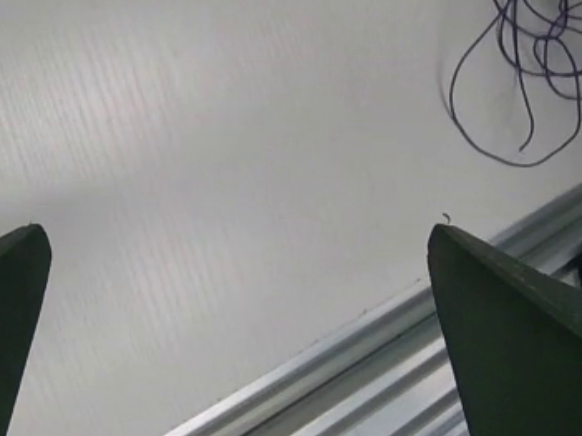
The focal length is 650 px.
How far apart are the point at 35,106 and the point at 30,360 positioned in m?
0.112

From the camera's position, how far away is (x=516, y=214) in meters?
0.461

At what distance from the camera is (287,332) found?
14.30 inches

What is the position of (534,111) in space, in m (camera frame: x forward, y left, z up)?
(0.461, -0.169, 0.075)

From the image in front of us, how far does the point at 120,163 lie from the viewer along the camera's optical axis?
299 millimetres

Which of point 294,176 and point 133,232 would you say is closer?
point 133,232

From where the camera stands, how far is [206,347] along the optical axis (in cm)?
33.6

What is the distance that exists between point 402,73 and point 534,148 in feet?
0.438

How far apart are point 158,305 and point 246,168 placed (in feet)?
0.270

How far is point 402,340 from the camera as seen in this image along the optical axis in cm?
41.2

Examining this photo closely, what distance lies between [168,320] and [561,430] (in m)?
0.249

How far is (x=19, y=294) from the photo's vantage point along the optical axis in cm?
12.8

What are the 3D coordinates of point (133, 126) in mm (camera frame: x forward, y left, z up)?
(300, 74, 43)

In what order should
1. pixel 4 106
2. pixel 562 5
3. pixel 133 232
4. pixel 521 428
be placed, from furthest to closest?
1. pixel 562 5
2. pixel 133 232
3. pixel 4 106
4. pixel 521 428

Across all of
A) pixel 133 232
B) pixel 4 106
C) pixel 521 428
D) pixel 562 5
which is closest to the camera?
pixel 521 428

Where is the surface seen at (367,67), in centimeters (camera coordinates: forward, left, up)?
(37.4, -4.4, 8.7)

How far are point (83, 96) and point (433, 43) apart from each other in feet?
0.730

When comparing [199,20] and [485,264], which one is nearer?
[485,264]

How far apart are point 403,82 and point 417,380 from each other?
0.607 ft

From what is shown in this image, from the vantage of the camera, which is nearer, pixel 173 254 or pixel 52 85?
pixel 52 85

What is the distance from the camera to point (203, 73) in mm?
317

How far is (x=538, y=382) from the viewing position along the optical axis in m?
0.100

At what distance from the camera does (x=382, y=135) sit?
0.386 metres
